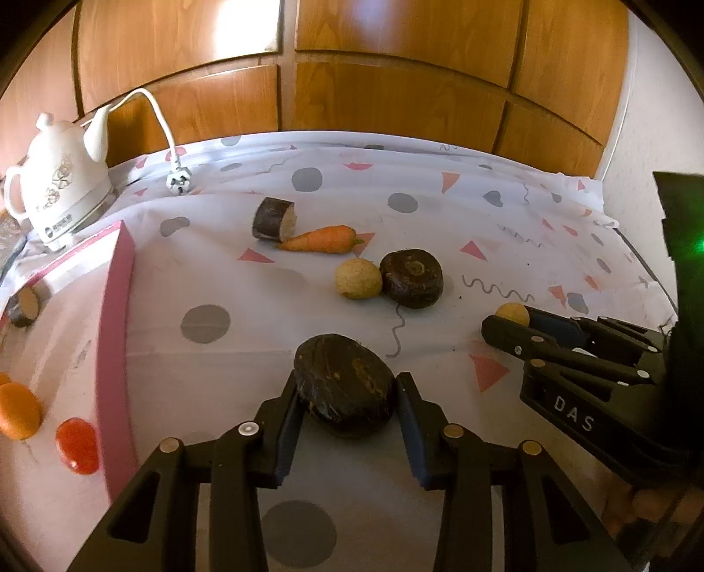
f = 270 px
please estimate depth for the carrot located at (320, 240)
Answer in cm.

Approx. 18.6cm.

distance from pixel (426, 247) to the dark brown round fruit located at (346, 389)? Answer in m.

Approx. 0.157m.

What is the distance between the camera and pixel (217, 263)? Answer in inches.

Approx. 6.8in.

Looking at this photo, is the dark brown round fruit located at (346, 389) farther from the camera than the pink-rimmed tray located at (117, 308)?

No.

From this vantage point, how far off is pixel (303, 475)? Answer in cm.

Approx. 9.5cm.

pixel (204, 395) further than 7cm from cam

Yes.

